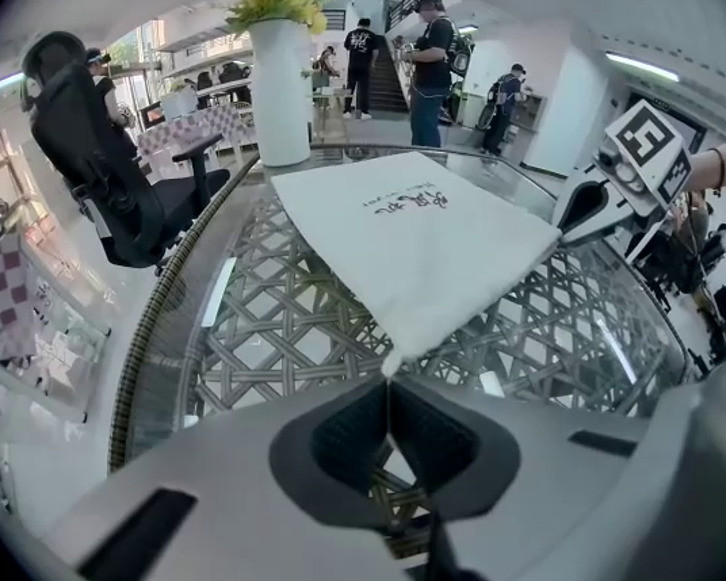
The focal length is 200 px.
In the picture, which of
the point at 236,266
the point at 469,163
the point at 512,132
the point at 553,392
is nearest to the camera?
the point at 553,392

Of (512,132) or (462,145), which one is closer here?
(512,132)

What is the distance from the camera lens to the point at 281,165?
12.16 inches

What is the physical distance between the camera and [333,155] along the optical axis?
13.85 inches

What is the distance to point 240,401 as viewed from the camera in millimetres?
110

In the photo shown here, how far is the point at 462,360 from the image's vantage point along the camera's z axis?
12.6 cm

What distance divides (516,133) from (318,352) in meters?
4.230

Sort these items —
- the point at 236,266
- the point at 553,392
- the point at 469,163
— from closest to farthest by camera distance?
the point at 553,392
the point at 236,266
the point at 469,163

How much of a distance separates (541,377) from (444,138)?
4390 millimetres

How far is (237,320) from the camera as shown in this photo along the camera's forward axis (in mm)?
146

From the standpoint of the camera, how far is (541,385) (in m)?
0.109

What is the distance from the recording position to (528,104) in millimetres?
1934

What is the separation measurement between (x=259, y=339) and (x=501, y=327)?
0.602ft

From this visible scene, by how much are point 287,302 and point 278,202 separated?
159mm

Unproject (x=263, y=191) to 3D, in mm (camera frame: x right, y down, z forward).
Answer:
(-146, -139, 262)

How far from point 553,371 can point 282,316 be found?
0.212 m

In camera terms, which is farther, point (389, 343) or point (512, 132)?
point (512, 132)

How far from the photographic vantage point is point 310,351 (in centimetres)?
13.5

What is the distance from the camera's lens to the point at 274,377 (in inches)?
4.80

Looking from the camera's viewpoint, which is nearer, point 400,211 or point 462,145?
point 400,211

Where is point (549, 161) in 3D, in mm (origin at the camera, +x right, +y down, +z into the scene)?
(3354, -2328, 2395)

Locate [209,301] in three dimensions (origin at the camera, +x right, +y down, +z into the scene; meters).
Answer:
(-0.129, 0.011, 0.154)

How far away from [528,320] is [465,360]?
78 millimetres
